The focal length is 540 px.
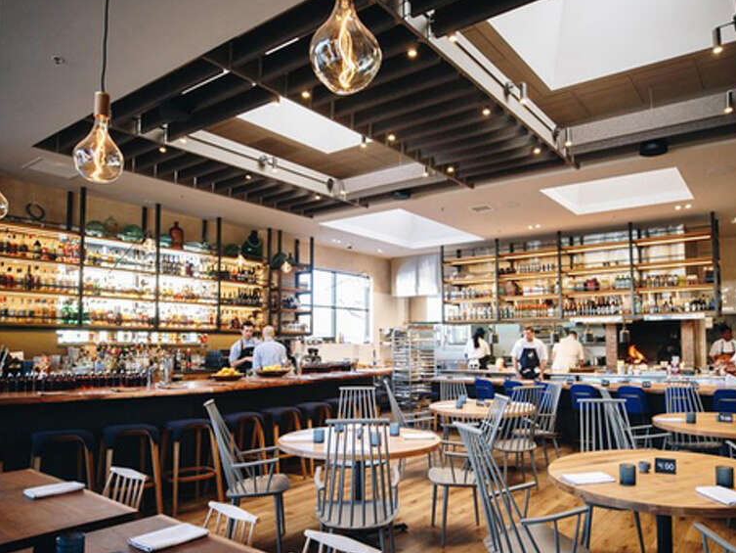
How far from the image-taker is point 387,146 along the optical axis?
243 inches

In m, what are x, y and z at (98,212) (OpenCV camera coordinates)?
(-4.01, -0.92, 8.34)

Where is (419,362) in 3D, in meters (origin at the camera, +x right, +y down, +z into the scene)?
(1.09, 1.81, 11.00)

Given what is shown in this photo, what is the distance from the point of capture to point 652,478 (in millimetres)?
2775

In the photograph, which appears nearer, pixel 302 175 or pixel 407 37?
pixel 407 37

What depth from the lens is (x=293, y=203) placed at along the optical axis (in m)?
8.72

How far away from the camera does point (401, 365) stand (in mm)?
11104

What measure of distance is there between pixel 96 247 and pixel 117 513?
6.66m

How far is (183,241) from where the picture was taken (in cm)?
912

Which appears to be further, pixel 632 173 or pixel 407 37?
pixel 632 173

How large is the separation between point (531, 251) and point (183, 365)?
6.70 m

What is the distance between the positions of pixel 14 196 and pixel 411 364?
7118mm

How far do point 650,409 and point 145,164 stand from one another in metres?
7.10

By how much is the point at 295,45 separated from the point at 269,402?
3933 millimetres

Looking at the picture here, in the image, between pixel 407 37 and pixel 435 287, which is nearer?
pixel 407 37

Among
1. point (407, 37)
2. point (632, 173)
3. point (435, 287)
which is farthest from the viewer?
point (435, 287)

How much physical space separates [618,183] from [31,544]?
877 cm

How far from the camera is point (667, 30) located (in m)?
4.90

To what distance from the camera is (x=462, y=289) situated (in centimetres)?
1178

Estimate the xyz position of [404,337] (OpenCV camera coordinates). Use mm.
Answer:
(777, 1299, 11172)

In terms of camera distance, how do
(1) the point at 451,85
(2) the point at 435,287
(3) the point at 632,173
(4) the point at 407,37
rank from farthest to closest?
(2) the point at 435,287 → (3) the point at 632,173 → (1) the point at 451,85 → (4) the point at 407,37

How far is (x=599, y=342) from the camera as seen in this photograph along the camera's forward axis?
10.2 meters

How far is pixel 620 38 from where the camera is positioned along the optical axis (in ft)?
16.9
